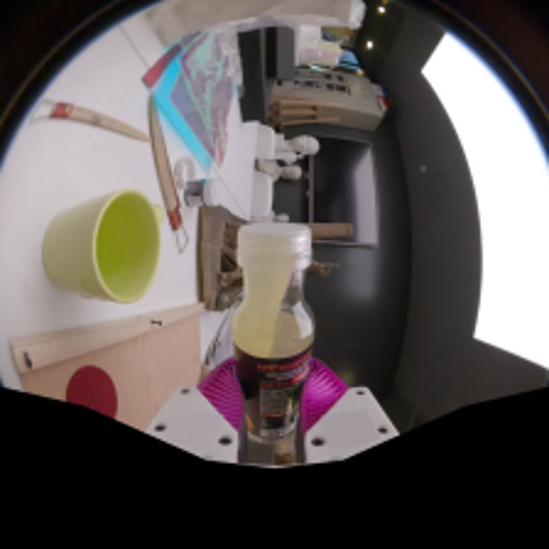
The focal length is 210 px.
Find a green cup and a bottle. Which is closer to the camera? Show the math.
Green cup: at (106, 246), depth ≈ 14.9 cm
Bottle: at (273, 324), depth ≈ 9.5 cm
Depths: 9.5 < 14.9
Closer: bottle
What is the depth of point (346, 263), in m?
2.54
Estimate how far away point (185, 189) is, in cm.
36.3
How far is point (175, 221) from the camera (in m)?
0.33
